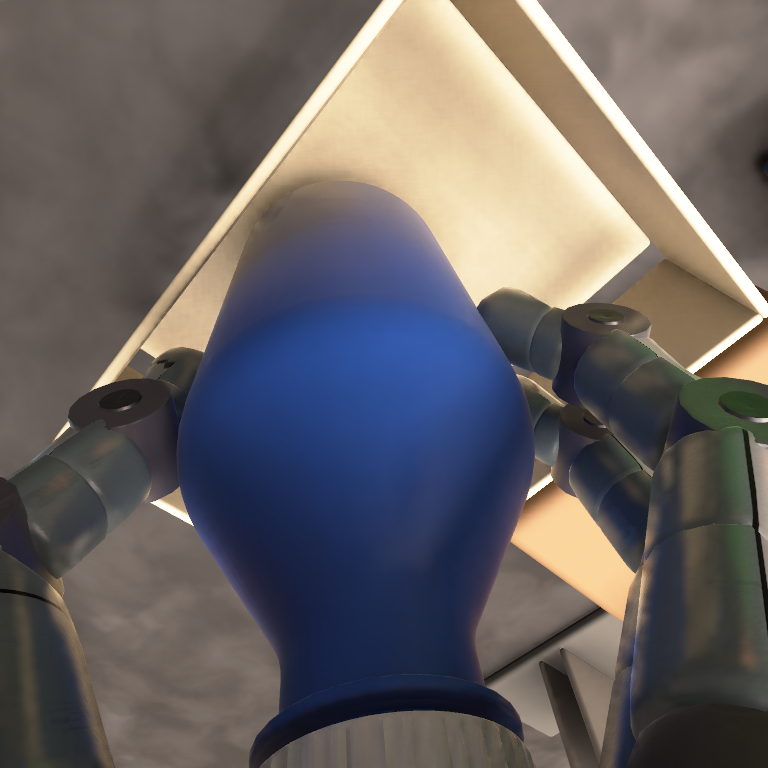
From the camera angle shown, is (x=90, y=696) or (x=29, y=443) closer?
(x=90, y=696)

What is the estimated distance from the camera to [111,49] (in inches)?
6.58

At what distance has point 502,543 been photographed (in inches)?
3.33

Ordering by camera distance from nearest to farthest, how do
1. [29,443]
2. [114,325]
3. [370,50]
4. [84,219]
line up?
[370,50] < [84,219] < [114,325] < [29,443]

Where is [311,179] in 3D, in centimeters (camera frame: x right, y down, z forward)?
(-2.4, -6.9, 18.0)

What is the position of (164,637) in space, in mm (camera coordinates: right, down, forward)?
(-126, 146, 309)

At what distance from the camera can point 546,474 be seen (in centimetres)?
16.4

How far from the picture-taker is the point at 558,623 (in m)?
0.318

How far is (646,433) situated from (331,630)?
0.177 ft

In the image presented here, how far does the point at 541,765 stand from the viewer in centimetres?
40.2

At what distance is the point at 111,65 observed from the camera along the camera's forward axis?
16.9 centimetres

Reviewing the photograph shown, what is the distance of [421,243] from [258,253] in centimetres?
3.9

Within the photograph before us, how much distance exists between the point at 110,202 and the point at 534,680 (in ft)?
1.128

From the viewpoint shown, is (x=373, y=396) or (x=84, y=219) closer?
(x=373, y=396)

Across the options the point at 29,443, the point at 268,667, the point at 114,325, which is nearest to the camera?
the point at 114,325

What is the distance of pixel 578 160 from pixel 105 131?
0.159 meters

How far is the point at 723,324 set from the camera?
146 millimetres

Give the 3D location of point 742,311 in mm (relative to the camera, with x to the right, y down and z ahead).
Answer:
(96, -19, 144)

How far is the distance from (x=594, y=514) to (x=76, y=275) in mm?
196

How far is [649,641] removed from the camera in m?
0.050

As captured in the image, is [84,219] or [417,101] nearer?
[417,101]

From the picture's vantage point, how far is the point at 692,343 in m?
0.151

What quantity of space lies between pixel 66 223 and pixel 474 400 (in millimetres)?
178
